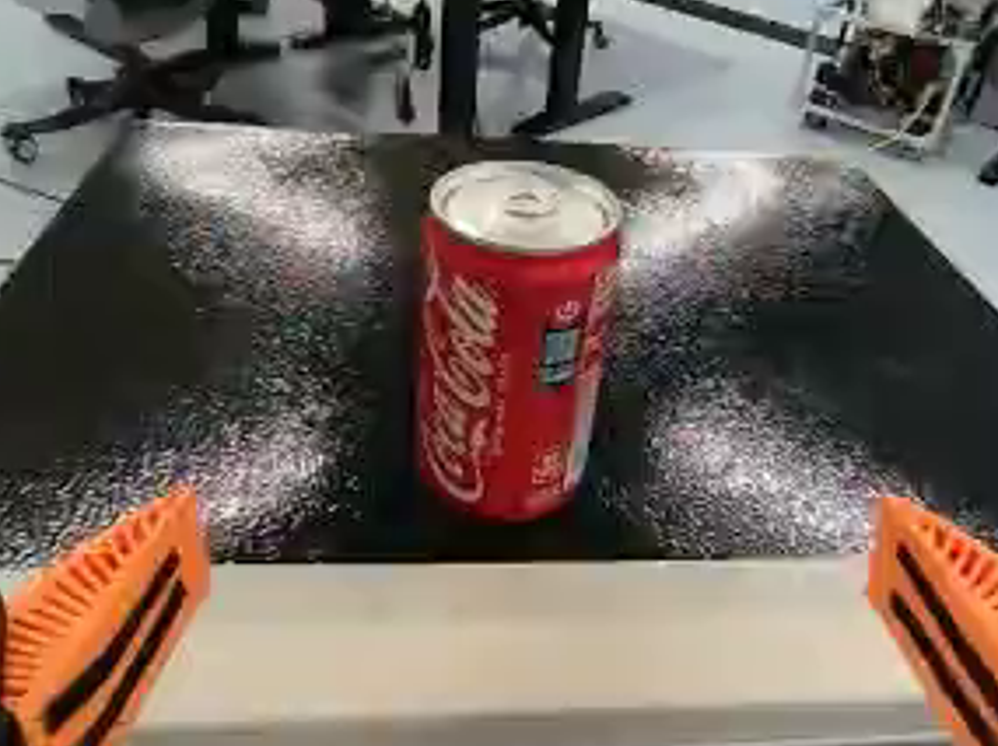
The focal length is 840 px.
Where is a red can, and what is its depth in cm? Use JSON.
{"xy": [520, 380], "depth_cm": 24.2}
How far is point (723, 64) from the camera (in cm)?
351.3
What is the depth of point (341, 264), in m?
0.413
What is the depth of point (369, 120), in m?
2.662
